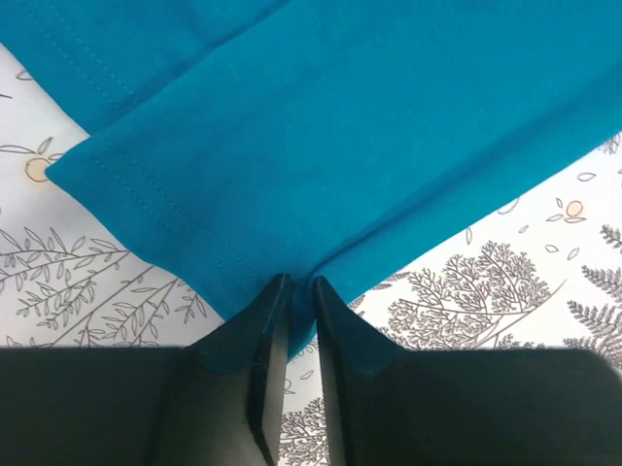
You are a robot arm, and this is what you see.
What is the Euclidean distance from the gripper fingertips to the teal cloth located at column 303, row 138?
Answer:
55 millimeters
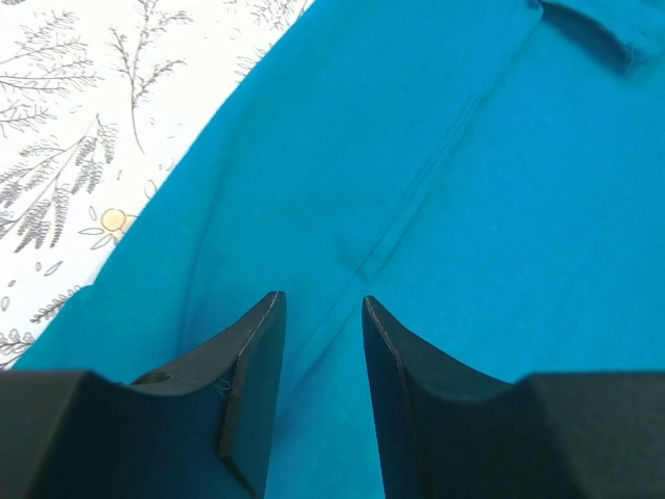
What is the Euclidean distance from the gripper fingertips to the teal cloth located at column 451, row 160?
Answer:
119 millimeters
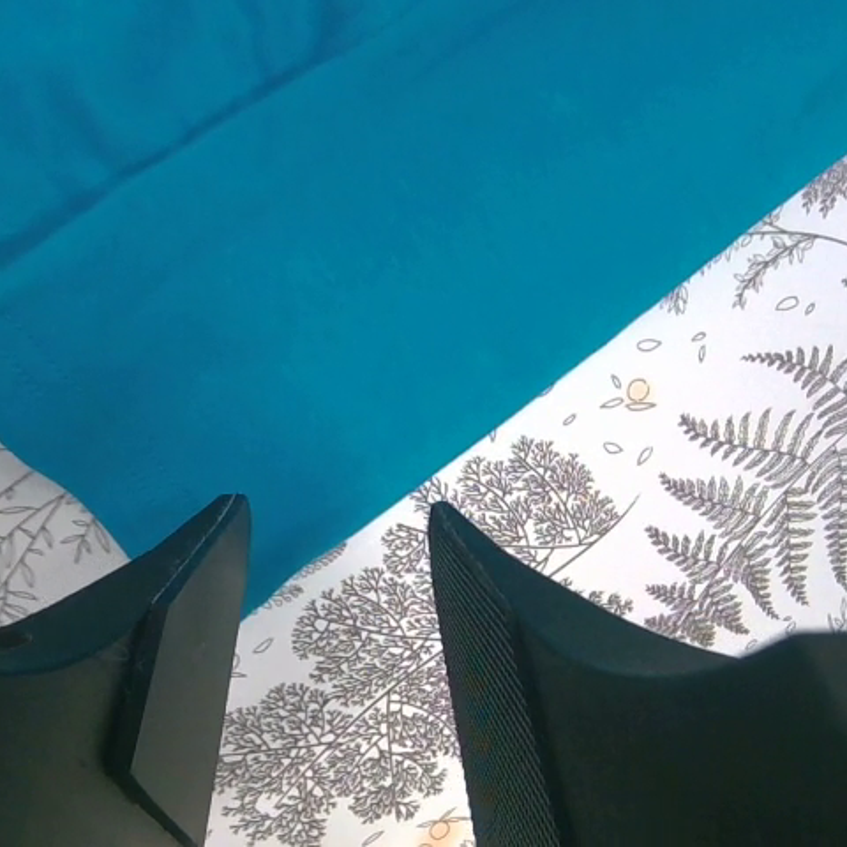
What is the Euclidean distance from the gripper fingertips to the teal cloth located at column 292, row 299?
Answer:
62 millimeters
